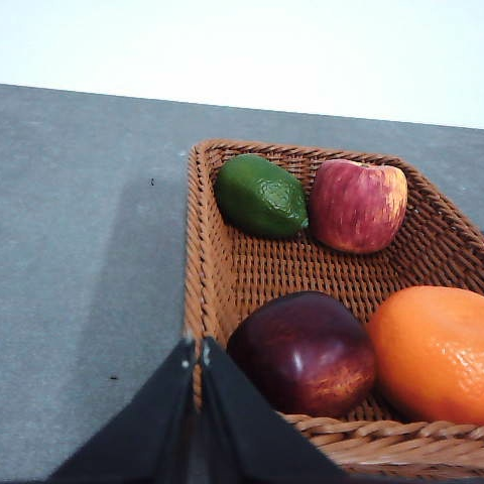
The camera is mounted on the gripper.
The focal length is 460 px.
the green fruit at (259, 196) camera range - 35 centimeters
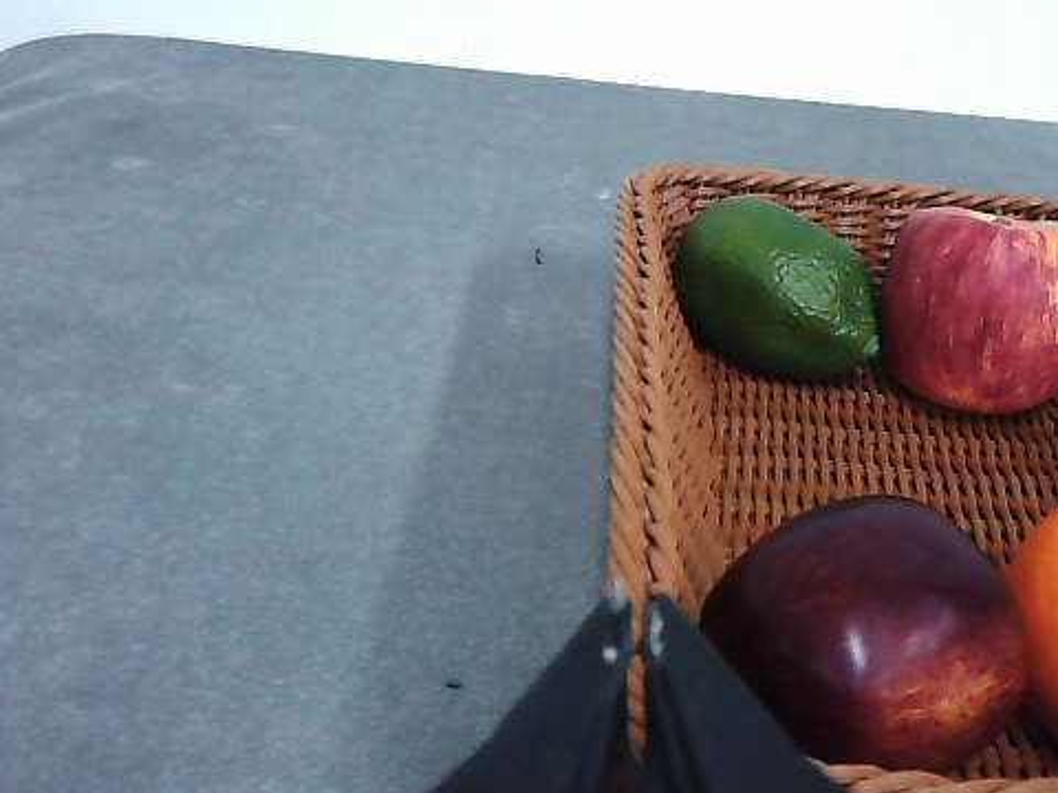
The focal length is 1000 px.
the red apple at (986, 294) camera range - 33 centimeters
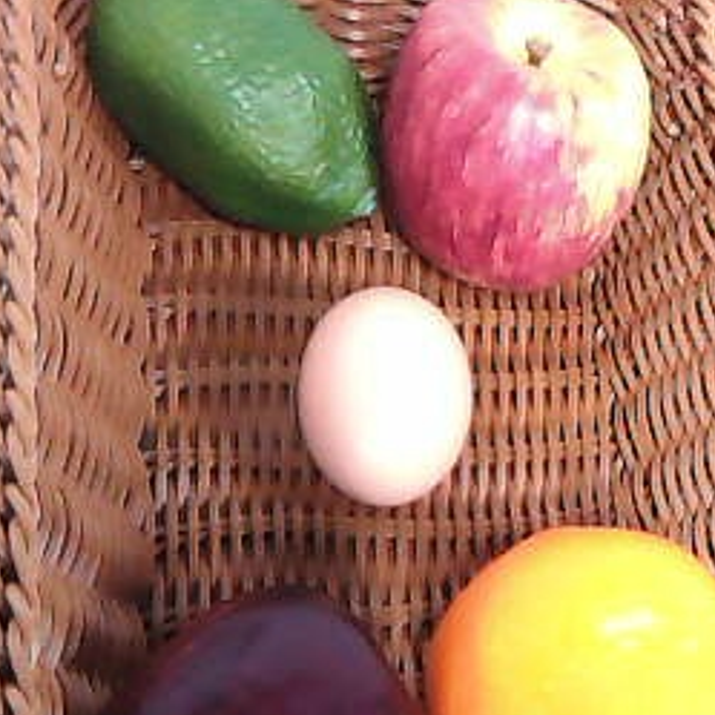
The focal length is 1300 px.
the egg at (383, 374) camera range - 32 centimeters
